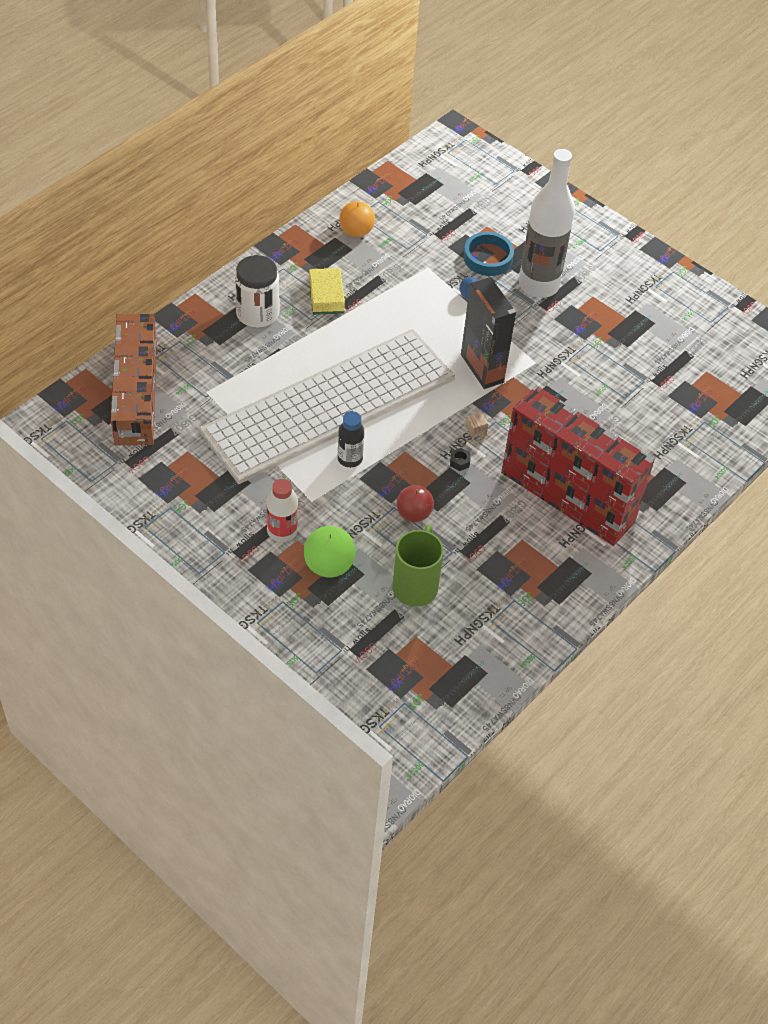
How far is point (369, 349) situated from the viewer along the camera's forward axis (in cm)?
265.8

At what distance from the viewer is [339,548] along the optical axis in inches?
92.11

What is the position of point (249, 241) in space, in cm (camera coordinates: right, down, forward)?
(-26.6, -53.5, 301.7)

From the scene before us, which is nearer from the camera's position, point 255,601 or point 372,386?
point 255,601

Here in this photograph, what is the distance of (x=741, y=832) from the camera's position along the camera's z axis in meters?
3.180

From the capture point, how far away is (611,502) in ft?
7.814

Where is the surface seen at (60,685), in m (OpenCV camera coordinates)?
(-0.577, 0.309, 2.719)

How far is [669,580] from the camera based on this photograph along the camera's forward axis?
3547 mm

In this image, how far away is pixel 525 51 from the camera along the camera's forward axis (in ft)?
15.365

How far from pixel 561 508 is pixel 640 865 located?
3.292 feet

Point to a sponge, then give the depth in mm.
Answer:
(326, 291), 2715 mm

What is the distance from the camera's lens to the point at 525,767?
10.644 ft

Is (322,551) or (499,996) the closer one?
(322,551)

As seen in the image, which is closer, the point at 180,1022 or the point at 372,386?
the point at 372,386

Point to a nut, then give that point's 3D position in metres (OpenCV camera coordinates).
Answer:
(457, 463), at (0.121, -0.080, 2.516)

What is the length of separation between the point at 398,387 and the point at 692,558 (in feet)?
4.086

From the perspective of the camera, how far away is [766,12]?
4862mm

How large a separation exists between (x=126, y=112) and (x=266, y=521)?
2366 mm

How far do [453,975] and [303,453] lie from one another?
112.5 cm
